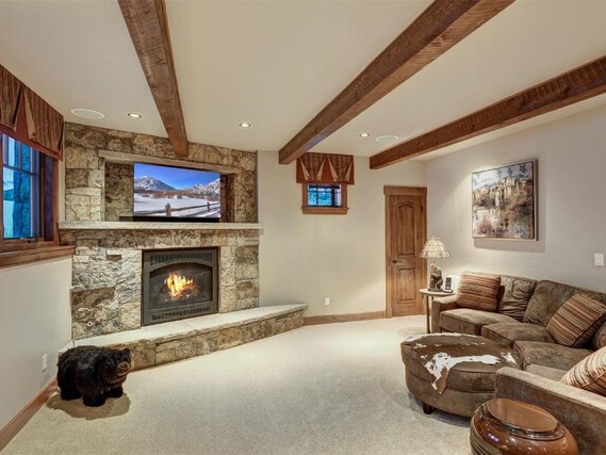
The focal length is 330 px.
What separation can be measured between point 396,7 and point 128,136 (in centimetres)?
322

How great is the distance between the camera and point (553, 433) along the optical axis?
150 centimetres

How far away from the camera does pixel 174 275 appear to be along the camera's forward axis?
4.13 metres

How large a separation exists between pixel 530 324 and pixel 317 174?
319 centimetres

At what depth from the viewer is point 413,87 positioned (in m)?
2.69

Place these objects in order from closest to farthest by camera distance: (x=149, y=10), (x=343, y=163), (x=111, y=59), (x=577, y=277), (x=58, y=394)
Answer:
1. (x=149, y=10)
2. (x=111, y=59)
3. (x=58, y=394)
4. (x=577, y=277)
5. (x=343, y=163)

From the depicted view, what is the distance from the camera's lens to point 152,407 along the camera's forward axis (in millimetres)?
2630

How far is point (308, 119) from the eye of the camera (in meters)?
3.41

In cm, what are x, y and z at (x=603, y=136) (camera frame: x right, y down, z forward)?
(283, -86, 316)

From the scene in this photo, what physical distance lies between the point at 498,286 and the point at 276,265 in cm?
287

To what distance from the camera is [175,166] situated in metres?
4.17

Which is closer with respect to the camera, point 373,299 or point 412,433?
point 412,433

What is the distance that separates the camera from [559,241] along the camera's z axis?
3579 millimetres

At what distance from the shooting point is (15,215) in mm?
2704

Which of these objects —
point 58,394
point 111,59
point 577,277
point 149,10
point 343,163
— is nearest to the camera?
point 149,10

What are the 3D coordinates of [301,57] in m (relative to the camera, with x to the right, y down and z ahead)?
(-0.01, -1.13, 2.19)

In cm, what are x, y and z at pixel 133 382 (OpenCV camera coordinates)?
(-160, 146, 308)

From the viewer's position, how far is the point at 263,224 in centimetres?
475

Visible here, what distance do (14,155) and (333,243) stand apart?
3893mm

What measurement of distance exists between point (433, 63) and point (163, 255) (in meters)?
3.46

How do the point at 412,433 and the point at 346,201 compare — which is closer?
the point at 412,433

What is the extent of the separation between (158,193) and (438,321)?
12.4 ft

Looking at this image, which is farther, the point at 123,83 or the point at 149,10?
the point at 123,83
